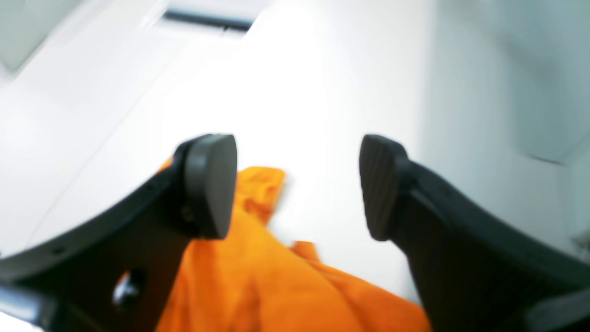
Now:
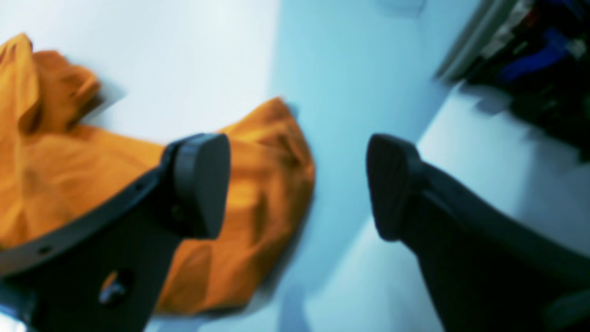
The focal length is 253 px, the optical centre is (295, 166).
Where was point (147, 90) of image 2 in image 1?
[289, 204]
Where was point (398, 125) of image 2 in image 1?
hidden
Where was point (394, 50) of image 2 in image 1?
[526, 199]
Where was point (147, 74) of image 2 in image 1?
[288, 187]
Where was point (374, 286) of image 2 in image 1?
out of view
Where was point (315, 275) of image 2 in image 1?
out of view
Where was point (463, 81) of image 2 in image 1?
out of view
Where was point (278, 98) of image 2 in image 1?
hidden
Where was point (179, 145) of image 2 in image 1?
on the gripper
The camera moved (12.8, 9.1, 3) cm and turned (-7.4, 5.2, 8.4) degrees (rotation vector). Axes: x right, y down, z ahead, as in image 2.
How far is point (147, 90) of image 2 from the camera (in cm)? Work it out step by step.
In image 1: (289, 204)
Lens distortion: small
Corrected for the turn = (289, 204) rotated by (7.4, -5.2, -8.4) degrees = (269, 173)
Parallax in x = 269 − 147 = 122 px
Pixels from centre = 269 − 295 = -26 px
Depth = (focal length × move right − pixels from centre × move ahead) / parallax = (253 × 12.8 − (-26) × 3) / 122 = (3238.4 − (-78)) / 122 = 3316.4 / 122 = 27.2 cm
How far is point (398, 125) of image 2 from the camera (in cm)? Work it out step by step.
In image 1: hidden, so can't triangulate
Depth by eye ≈ 24.8 cm
